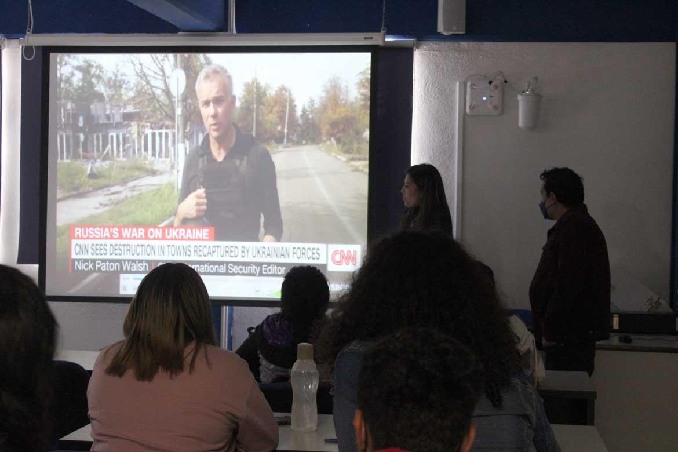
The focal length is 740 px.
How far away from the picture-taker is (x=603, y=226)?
4.24 metres

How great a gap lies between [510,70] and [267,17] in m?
1.50

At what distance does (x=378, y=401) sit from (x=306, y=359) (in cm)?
138

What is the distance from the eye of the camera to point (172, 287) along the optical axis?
1.90 metres

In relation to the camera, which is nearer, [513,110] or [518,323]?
[518,323]

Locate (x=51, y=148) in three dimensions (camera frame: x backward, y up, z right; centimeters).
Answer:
(-450, 47, -175)

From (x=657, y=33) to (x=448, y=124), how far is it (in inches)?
50.7

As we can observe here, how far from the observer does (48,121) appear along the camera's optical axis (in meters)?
4.50

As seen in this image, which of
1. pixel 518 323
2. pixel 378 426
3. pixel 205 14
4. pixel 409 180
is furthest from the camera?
pixel 205 14

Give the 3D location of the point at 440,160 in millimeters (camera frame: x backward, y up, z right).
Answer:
(-4371, 387, 595)

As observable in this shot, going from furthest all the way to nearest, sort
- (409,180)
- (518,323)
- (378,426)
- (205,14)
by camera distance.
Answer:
(205,14), (409,180), (518,323), (378,426)

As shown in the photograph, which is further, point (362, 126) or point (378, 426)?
point (362, 126)

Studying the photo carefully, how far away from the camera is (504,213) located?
169 inches

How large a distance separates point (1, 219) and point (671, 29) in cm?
425

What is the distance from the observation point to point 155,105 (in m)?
4.45

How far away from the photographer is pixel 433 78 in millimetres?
4348

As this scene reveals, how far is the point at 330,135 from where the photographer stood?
4.41 m

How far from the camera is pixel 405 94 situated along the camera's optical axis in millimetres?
4332

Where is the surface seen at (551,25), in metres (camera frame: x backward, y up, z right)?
(-4.29, 1.16, 1.23)

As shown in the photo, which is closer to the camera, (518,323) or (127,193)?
(518,323)

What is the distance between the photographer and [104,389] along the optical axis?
1.81 m

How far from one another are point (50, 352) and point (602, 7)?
395 centimetres

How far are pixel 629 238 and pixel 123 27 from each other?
3330 millimetres
